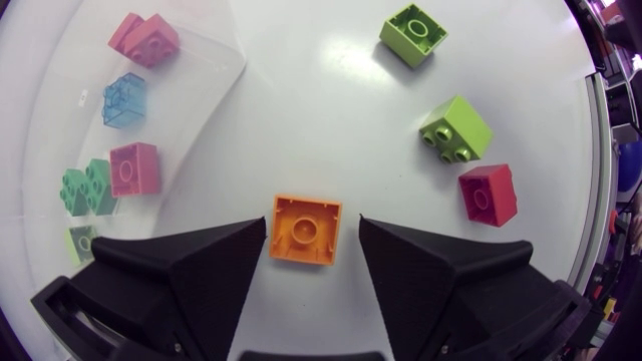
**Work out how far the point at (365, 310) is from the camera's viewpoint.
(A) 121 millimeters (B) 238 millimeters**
(A) 121 millimeters

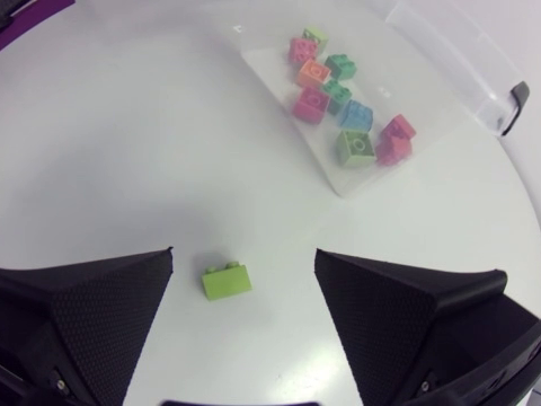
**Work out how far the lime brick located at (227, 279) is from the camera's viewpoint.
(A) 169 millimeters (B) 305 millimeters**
(A) 169 millimeters

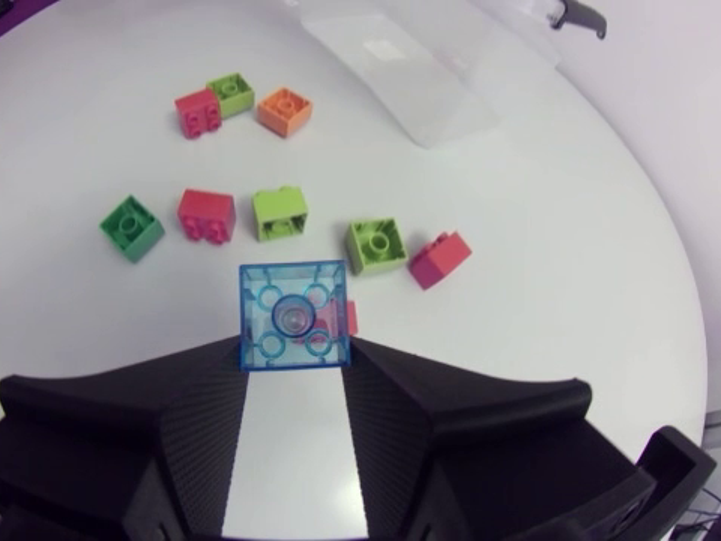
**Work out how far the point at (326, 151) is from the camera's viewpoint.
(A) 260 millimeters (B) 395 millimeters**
(A) 260 millimeters

